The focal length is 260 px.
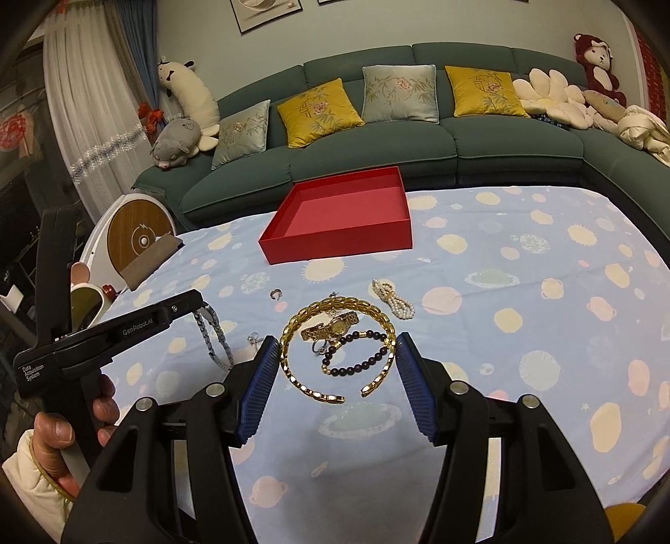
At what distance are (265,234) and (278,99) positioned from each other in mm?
1464

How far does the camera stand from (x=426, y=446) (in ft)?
0.556

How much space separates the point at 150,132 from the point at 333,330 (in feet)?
6.519

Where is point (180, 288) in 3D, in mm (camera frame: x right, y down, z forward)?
(-315, 36, 458)

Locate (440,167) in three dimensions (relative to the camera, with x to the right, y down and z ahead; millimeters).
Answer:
(420, -418, 913)

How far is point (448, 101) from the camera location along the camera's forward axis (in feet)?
3.572

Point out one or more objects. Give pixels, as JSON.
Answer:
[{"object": "band", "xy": [211, 334]}, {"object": "gold bangle", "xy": [335, 318]}, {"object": "dark bead bracelet", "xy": [356, 356]}, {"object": "pearl bracelet", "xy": [393, 298]}]

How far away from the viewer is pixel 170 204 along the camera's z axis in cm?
123.7

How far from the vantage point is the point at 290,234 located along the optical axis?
497mm

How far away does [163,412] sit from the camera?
0.207 feet

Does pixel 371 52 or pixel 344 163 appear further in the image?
pixel 371 52

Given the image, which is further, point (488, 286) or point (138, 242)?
point (138, 242)

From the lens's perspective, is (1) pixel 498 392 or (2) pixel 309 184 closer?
(1) pixel 498 392

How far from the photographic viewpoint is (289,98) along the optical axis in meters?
1.317

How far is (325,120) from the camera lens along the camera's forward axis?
3.914 feet

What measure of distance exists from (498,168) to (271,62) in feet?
5.296

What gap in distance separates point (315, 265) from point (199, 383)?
0.244 m

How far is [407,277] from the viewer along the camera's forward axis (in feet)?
1.081
